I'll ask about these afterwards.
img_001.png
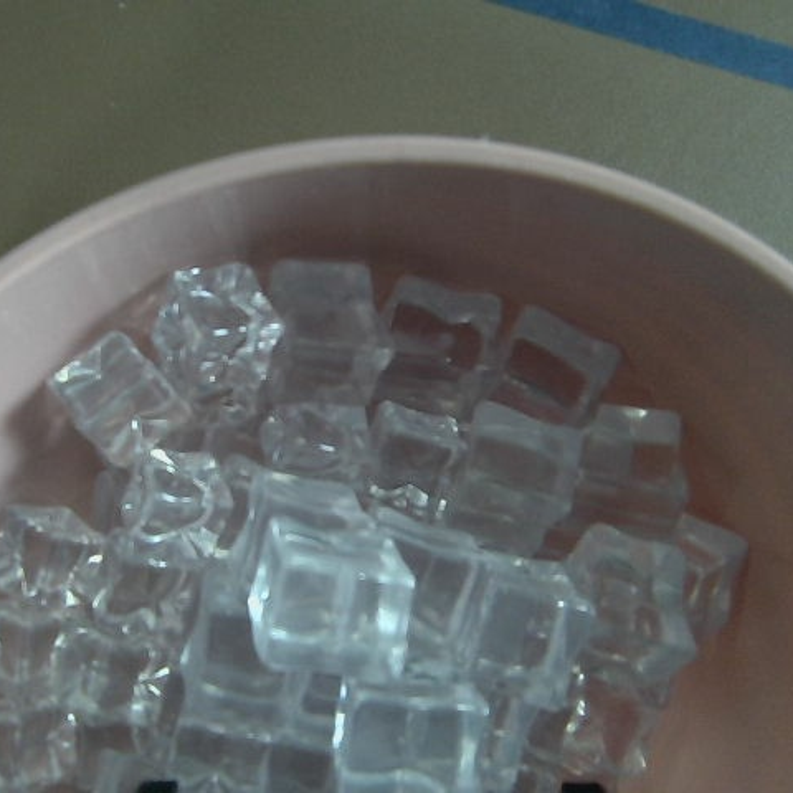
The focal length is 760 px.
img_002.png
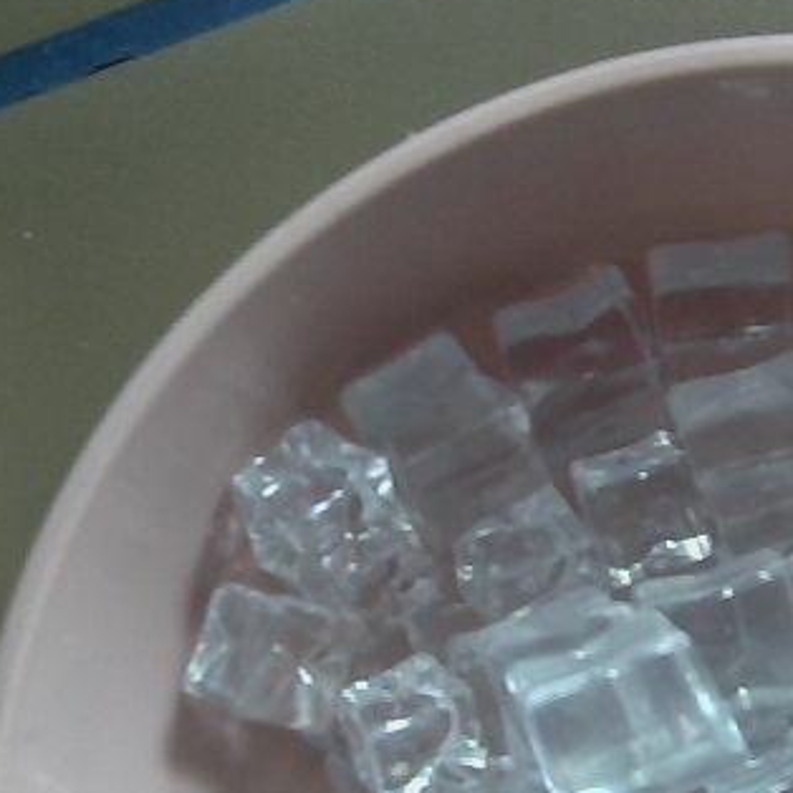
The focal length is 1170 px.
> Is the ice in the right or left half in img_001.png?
left
